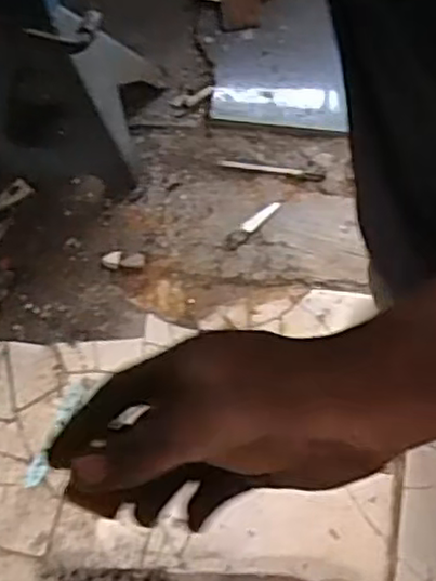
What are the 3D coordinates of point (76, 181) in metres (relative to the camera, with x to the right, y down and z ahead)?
(-0.147, -0.114, 0.779)

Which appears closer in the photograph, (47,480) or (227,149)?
(47,480)

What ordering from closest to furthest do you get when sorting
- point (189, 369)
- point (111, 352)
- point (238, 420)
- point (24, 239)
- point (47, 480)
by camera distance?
point (238, 420)
point (189, 369)
point (47, 480)
point (111, 352)
point (24, 239)

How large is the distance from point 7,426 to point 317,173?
0.389 metres

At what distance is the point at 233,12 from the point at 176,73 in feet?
0.346

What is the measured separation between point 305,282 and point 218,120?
0.218 metres

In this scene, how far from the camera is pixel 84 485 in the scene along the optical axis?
32.4 centimetres

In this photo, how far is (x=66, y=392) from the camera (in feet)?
2.194

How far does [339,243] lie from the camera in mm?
725

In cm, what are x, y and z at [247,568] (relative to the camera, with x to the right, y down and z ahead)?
(2.2, 21.1, 57.5)

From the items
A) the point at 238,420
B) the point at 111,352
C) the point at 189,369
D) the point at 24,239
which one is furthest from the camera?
the point at 24,239

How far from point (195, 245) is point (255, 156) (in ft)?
0.398

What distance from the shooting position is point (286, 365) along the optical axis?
1.033 feet

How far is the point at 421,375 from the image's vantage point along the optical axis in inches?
11.72

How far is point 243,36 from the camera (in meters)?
0.862

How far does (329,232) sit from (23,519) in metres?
0.380

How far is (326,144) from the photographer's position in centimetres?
78.3

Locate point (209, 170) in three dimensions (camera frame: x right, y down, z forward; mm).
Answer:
(-9, -126, 786)

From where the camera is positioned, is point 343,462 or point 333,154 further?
point 333,154

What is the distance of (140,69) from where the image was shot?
2.693 feet

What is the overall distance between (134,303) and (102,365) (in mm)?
70

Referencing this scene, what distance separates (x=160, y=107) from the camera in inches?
32.57
